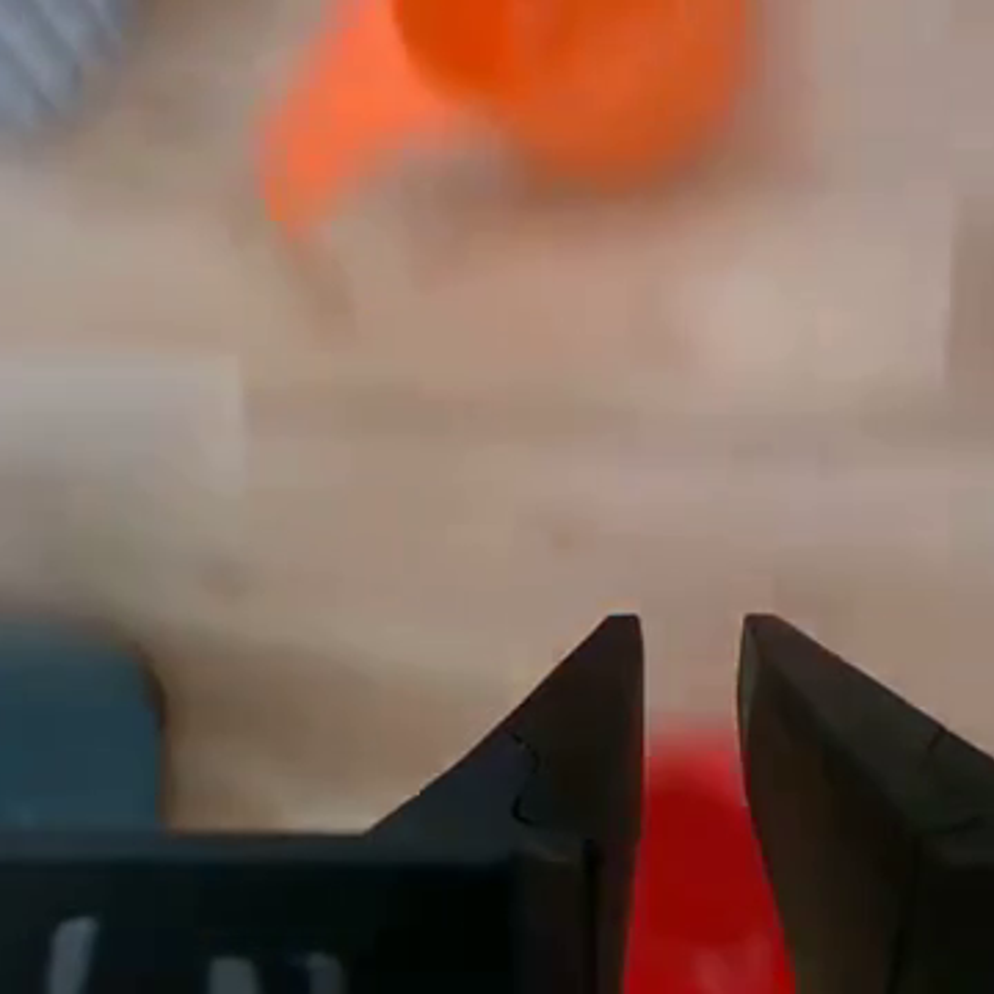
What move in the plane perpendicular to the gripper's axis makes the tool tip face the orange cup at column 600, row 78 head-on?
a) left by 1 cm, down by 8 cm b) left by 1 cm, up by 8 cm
b
